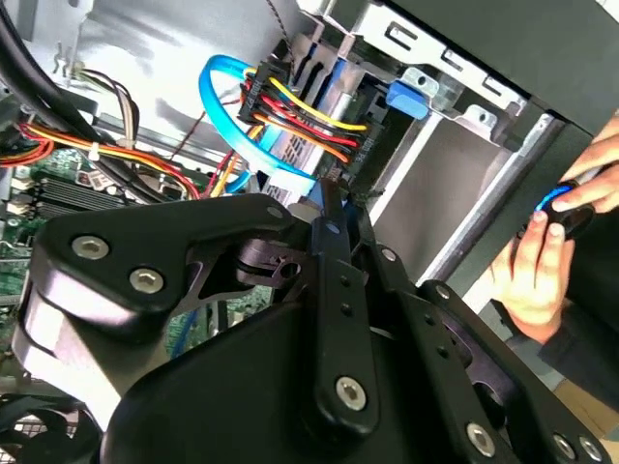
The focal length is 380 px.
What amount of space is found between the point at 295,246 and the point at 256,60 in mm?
214

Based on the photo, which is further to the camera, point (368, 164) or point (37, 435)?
point (37, 435)

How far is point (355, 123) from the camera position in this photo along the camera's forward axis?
16.5 centimetres

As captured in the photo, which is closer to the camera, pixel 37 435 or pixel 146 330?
pixel 146 330

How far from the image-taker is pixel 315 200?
0.141m

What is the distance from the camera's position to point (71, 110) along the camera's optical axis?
186 millimetres

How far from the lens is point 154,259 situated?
0.245 feet

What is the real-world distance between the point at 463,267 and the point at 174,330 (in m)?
0.296

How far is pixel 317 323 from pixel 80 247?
0.152 feet

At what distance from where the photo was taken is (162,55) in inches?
10.48

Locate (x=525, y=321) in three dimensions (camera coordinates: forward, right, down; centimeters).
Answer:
(45.7, 26.2, 11.1)

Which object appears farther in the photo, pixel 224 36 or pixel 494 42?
pixel 224 36

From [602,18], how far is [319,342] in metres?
0.160

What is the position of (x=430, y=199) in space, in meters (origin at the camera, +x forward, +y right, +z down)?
(0.243, 0.078, -0.019)

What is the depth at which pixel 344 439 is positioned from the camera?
0.059 metres

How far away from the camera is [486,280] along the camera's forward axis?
0.438 metres

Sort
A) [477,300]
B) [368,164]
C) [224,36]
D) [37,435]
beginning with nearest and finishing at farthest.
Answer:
[368,164], [224,36], [37,435], [477,300]

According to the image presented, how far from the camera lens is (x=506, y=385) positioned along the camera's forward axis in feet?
0.307

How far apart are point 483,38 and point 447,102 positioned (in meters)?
0.033

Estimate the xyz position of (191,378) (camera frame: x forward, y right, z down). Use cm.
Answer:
(6.1, -1.9, 2.4)

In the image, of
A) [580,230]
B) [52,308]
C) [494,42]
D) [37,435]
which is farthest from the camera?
[580,230]

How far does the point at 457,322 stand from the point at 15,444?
0.364m

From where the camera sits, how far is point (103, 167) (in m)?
0.216
